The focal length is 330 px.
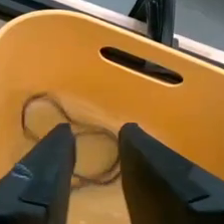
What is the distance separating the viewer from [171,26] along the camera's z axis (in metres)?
0.223

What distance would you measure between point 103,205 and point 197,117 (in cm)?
7.8

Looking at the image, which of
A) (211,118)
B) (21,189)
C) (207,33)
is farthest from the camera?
(207,33)

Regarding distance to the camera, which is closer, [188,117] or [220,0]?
[188,117]

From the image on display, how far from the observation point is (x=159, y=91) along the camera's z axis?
19.1 cm

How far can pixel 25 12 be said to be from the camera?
0.223 metres

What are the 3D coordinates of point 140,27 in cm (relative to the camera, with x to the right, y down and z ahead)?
(2.1, -6.3, 24.5)

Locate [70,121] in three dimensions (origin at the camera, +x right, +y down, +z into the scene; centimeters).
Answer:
(-2.8, 0.6, 22.0)

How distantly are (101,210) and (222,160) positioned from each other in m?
0.077

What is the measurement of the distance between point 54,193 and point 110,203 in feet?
0.497

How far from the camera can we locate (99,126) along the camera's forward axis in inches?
8.78

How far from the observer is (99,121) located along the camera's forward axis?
0.735ft

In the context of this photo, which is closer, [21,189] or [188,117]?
[21,189]

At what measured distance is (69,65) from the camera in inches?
7.63

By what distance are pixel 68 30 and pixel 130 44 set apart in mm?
32

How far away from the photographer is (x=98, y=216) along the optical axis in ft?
0.676

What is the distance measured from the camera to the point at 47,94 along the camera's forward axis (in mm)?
219
